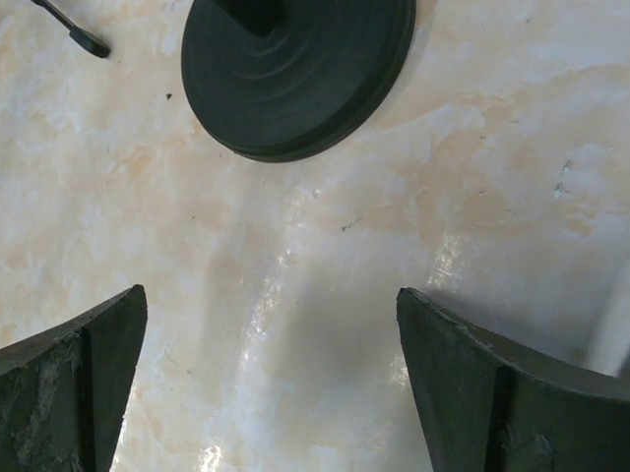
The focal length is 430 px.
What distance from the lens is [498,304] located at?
0.477 feet

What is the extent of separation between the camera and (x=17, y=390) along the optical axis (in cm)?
7.0

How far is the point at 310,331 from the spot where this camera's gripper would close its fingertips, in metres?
0.035

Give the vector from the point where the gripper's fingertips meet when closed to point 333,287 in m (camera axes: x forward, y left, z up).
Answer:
(0.024, -0.022, 0.001)

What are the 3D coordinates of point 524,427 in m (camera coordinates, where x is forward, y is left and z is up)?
(0.076, -0.036, -0.033)

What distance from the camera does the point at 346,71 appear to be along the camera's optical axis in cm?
16.2

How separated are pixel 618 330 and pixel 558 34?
0.312 feet

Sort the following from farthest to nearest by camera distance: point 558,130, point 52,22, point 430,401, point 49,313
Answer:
point 52,22, point 49,313, point 558,130, point 430,401

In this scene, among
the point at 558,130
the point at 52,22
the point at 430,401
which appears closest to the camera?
the point at 430,401

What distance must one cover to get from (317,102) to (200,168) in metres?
0.074

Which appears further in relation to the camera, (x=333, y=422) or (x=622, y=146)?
(x=333, y=422)

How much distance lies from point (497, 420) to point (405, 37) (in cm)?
13.5

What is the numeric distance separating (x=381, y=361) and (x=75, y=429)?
10.5 centimetres

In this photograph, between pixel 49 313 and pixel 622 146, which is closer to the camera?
pixel 622 146

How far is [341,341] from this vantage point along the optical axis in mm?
169

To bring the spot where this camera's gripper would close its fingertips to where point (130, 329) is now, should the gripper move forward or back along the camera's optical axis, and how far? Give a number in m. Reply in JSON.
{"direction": "back", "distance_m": 0.021}

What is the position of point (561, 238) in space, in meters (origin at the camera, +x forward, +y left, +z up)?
(0.139, -0.077, -0.001)

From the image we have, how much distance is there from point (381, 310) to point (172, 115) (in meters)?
0.149

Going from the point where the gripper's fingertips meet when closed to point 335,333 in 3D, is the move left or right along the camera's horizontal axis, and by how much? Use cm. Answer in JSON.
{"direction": "right", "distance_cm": 2.3}

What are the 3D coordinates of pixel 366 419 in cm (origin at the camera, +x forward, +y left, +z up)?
(16.2, -1.9, -6.9)

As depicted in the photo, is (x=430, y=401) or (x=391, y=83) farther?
(x=391, y=83)

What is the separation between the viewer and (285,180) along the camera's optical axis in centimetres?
18.7

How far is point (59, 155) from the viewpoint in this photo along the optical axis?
0.267m

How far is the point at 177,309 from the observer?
0.209 m

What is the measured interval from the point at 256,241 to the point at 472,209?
0.090 m

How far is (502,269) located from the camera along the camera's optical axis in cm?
14.6

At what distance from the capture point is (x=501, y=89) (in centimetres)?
15.0
